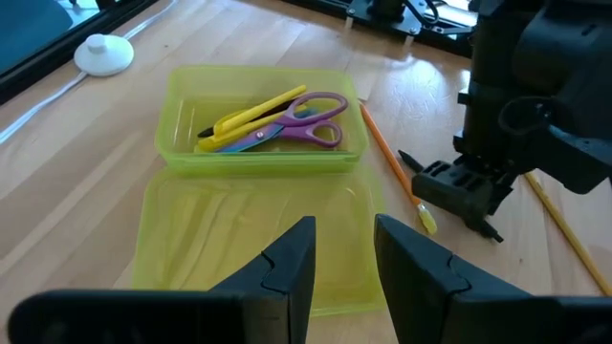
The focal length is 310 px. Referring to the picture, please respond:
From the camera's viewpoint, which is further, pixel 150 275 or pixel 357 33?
pixel 357 33

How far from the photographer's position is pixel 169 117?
34.5 cm

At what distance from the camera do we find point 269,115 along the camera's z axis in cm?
37.1

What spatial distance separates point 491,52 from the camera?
0.232 meters

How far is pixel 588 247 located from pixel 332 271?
29.1 centimetres

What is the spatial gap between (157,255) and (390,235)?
0.827 feet

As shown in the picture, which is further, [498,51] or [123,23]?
[123,23]

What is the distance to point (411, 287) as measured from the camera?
0.241ft

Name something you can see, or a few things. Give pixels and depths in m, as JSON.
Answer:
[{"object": "orange pencil", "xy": [393, 163], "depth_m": 0.368}, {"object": "purple-handled scissors", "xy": [292, 128], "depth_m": 0.361}]

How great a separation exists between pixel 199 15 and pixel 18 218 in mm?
393

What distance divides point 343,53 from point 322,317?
0.395 metres

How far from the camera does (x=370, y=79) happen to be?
18.30 inches

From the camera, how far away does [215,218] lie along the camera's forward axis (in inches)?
11.96

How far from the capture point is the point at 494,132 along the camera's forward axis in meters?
0.261

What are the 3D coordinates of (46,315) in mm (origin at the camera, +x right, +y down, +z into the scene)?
(-32, 17, 37)

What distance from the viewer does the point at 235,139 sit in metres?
0.347

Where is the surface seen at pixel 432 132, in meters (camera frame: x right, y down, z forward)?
(0.166, -0.058, 0.414)

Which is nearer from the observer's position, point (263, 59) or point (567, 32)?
point (567, 32)
